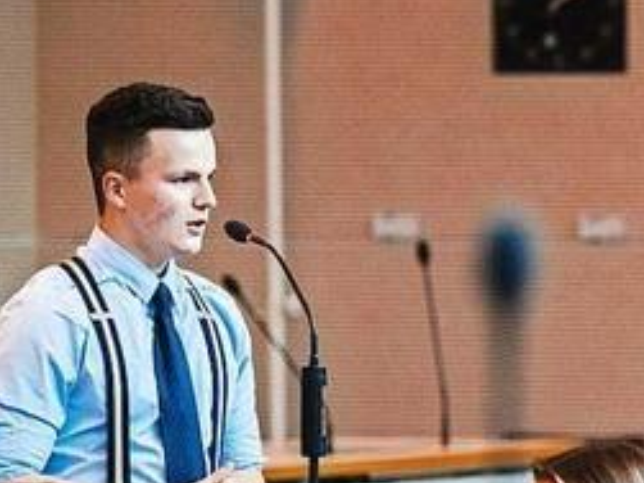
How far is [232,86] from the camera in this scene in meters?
14.8

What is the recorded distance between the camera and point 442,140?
575 inches

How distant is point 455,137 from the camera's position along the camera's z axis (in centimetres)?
1459

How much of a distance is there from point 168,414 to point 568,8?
297 inches

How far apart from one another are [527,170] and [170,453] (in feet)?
24.9

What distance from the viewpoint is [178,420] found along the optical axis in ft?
23.0

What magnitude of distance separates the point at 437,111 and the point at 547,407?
102 cm

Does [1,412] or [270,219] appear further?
[270,219]

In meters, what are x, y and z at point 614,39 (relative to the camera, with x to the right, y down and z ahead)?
(0.92, -0.63, 14.36)

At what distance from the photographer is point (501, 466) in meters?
12.5

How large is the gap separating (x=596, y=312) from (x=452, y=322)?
1.63ft

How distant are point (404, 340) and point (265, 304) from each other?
46 cm

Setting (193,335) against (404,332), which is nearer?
(193,335)

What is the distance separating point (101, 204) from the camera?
7.12m

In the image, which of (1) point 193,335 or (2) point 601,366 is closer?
(1) point 193,335

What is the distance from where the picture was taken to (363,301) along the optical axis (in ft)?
48.4

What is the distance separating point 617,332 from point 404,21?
1.21 m

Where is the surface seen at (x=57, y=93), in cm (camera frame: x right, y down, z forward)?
(-87, -48, 1499)

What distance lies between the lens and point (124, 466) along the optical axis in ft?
22.8

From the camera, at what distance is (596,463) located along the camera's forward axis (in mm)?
6093

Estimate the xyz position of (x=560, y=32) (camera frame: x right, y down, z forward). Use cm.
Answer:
(75, -66, 1443)
